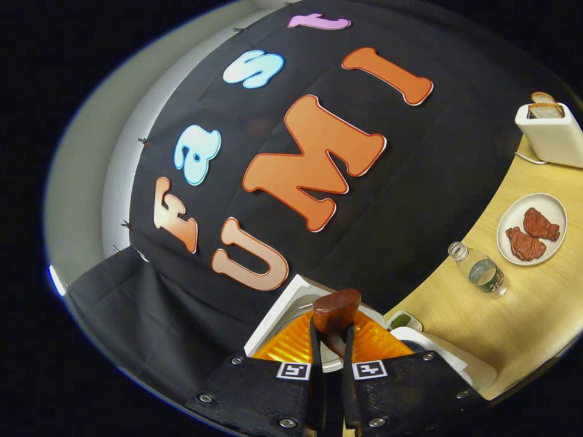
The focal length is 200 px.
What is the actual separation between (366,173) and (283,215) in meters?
0.288

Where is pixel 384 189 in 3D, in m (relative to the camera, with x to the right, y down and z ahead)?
(0.262, -0.099, 0.511)

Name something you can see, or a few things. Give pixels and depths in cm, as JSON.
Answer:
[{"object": "spoon handle", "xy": [336, 309], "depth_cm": 9.5}, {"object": "small plastic bottle", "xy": [479, 270], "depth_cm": 20.2}]

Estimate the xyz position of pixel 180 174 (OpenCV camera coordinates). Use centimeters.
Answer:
(-46.3, -19.9, 68.9)

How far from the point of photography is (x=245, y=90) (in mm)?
522

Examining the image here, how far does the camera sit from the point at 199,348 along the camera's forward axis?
0.608 meters

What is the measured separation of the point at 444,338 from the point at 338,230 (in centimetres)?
47.7

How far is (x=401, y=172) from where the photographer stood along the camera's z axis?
48.2 cm

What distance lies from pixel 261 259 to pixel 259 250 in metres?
0.045

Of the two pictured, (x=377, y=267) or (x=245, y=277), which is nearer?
(x=377, y=267)

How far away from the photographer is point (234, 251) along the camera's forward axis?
72.2 centimetres

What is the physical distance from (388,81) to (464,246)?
56.4 centimetres

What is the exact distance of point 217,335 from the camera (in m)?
0.718

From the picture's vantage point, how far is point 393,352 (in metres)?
0.062

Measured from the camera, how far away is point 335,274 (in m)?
0.640

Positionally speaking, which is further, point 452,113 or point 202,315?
point 202,315

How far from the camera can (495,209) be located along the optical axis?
0.334 meters

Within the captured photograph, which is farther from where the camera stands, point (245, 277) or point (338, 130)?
point (245, 277)
